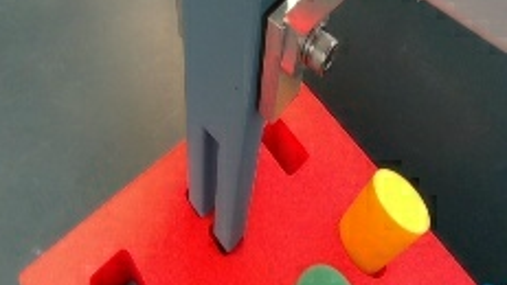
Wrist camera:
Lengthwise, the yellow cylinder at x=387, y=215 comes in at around 2 inches.
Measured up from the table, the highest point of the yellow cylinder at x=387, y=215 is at 4 inches.
